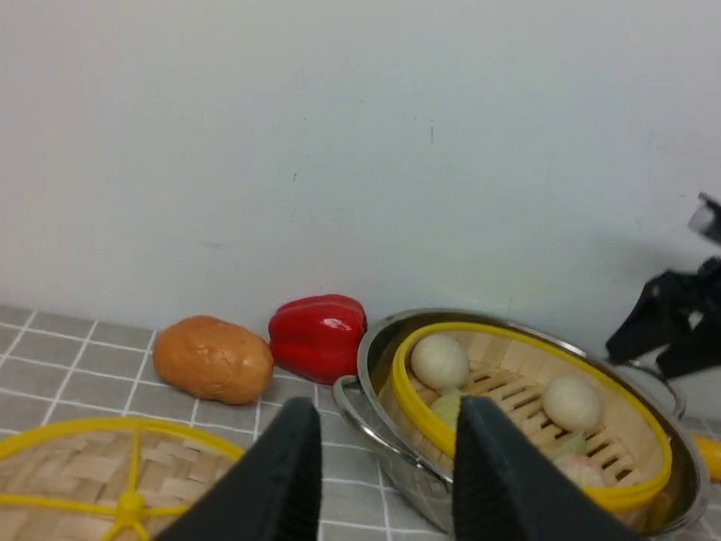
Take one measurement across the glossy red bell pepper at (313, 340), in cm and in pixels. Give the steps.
Actual size ≈ 7.0 cm
Endpoints: (306, 377), (324, 295)
Size in the image = √((324 − 306)² + (377 − 295)²) = 84 px
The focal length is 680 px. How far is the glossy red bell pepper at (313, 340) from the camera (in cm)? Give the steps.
Distance = focal length × actual size / size in the image = 680 × 7.0 / 84 = 56.7 cm
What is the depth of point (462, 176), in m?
0.58
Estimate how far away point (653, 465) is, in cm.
51.7
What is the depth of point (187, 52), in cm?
49.4
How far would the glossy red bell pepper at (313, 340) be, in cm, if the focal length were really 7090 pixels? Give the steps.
Distance = focal length × actual size / size in the image = 7090 × 7.0 / 84 = 590.8 cm
